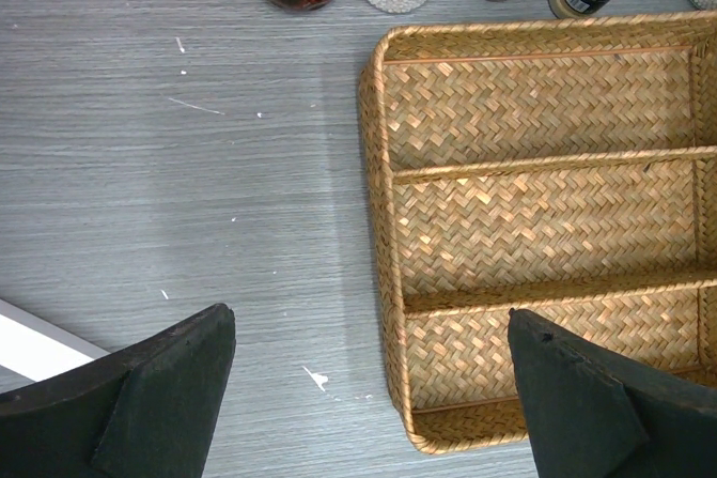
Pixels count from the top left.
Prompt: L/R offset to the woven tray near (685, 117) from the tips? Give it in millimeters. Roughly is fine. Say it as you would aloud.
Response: Two hundred thirty-five millimetres right

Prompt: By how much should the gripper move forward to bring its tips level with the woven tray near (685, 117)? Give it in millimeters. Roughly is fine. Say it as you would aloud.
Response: Two hundred twenty-three millimetres

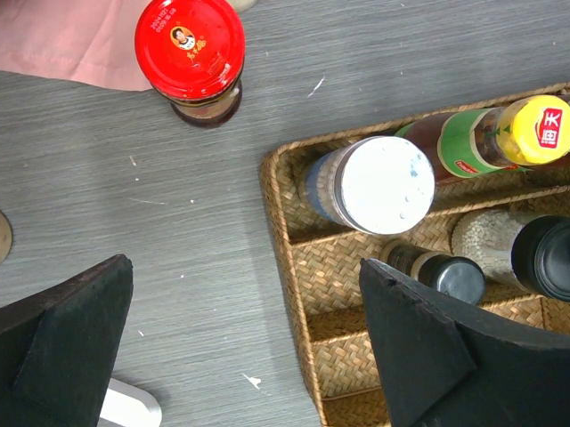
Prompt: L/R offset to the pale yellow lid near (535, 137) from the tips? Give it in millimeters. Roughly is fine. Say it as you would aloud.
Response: One hundred thirty-eight millimetres right

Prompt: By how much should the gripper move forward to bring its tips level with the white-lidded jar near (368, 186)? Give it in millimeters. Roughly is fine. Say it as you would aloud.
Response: Seventy-two millimetres

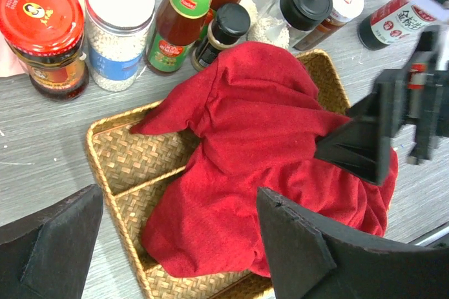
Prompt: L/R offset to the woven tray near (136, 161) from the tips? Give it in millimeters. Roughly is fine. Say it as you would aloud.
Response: Fifty-seven millimetres left

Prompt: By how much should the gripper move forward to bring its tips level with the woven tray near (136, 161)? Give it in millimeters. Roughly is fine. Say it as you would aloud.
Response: One hundred forty-three millimetres

